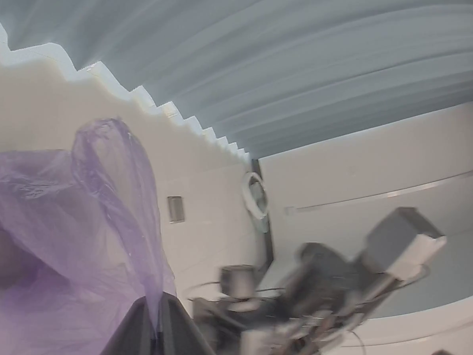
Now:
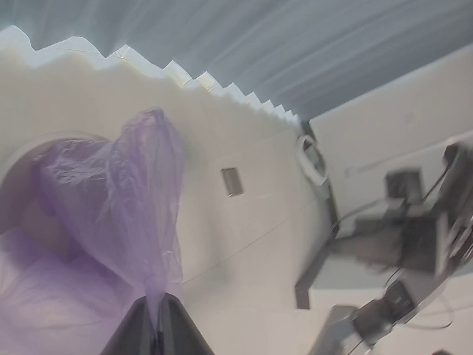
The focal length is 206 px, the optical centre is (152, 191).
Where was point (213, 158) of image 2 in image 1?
[162, 186]
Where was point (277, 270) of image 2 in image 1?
[209, 294]
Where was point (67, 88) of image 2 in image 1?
[33, 95]
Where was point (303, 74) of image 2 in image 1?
[260, 118]
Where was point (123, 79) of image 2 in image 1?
[90, 95]
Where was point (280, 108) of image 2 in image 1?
[234, 144]
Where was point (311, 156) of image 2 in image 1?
[255, 192]
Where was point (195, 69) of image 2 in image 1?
[161, 97]
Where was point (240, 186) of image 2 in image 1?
[183, 214]
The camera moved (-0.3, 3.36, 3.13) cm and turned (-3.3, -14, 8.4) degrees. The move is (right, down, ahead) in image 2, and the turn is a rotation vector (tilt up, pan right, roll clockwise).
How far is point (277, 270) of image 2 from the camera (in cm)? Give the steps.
Match in image 1: (209, 294)
Lens distortion: too large to triangulate
Estimated depth ≈ 86.5 cm
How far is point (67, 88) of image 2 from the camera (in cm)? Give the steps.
Match in image 1: (33, 95)
Lens distortion: too large to triangulate
Estimated depth ≈ 52.5 cm
